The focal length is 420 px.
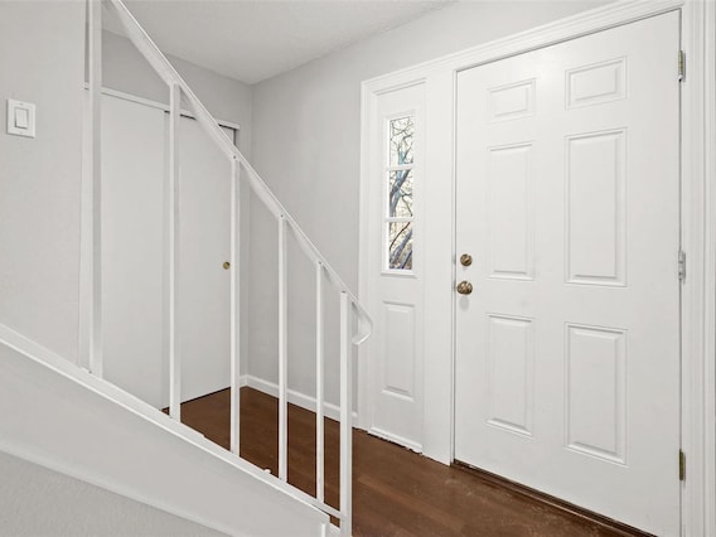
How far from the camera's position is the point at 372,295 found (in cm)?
251

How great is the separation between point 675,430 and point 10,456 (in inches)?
77.5

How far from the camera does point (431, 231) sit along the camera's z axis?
2.22 metres

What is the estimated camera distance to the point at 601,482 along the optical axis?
5.64 ft

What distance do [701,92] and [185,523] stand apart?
2001 millimetres

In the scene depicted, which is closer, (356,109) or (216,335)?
(356,109)

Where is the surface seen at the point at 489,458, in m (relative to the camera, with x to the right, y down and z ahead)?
(0.65, 0.94, 2.04)

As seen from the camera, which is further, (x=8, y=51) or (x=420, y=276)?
(x=420, y=276)

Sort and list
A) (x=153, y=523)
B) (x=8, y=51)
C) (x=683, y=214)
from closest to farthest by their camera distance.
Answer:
(x=153, y=523) < (x=8, y=51) < (x=683, y=214)

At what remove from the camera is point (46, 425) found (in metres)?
0.47

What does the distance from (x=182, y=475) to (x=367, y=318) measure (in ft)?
2.88

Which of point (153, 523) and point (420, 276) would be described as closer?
point (153, 523)

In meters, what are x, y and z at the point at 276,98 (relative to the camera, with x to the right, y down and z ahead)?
(-0.61, -1.28, 3.17)

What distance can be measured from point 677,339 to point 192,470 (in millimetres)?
1731

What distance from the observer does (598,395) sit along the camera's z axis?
1.73 m

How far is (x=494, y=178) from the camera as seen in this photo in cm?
201

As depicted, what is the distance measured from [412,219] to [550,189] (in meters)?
0.73

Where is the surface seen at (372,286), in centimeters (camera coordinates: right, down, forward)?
(9, 11, 251)

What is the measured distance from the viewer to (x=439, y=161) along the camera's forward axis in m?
2.18

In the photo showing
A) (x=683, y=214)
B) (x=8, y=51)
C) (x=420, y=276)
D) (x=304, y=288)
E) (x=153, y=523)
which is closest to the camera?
(x=153, y=523)

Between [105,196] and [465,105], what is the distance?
2.14m

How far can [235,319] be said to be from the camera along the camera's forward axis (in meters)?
1.08

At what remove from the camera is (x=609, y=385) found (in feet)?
5.60
